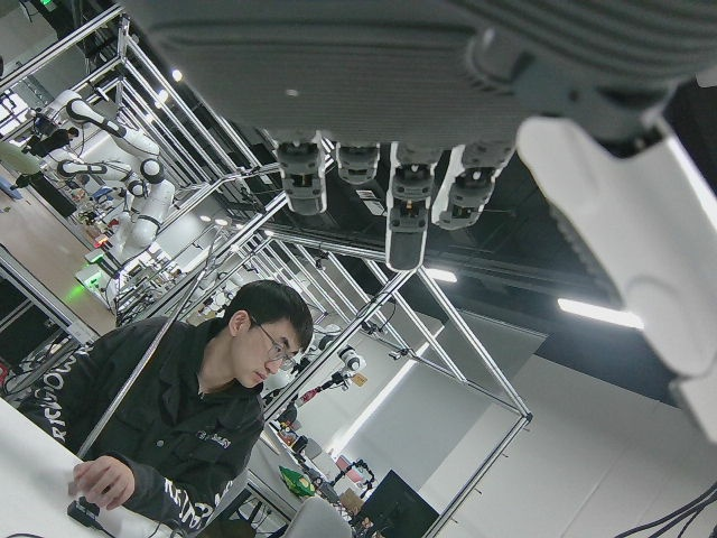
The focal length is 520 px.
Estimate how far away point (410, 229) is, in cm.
23.1
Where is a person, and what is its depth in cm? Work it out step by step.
Position in the image: (192, 415)
Edge pixels: (146, 319), (224, 488)
Apparent size = √((224 - 146)² + (488 - 319)²) = 186 px
True size ≈ 45.0 cm
Distance from the camera = focal length · true size / apparent size = 520 · 45.0 / 186 = 125.8 cm
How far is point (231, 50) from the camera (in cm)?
8.0
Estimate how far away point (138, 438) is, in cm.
116.0
